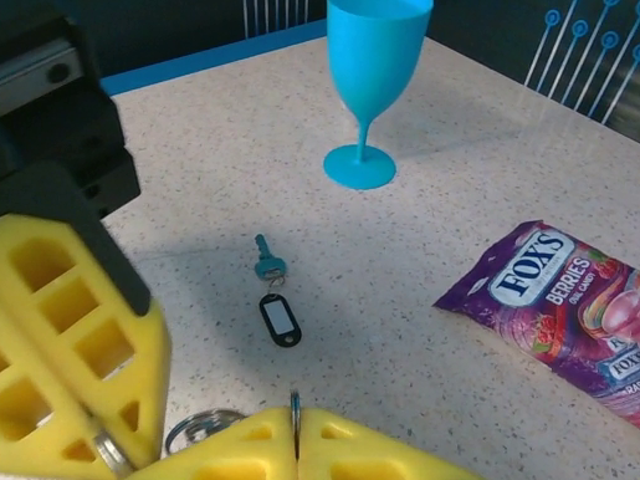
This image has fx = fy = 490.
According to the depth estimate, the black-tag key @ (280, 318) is three hundred sixty-seven millimetres from the camera.
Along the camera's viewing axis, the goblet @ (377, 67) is three hundred ninety-two millimetres out.
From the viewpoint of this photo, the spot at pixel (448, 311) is three hundred eighty-two millimetres away.
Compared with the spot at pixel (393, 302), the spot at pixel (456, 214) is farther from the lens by eighty millimetres.
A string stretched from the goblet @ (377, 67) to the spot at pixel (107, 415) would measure three hundred fifty-three millimetres.
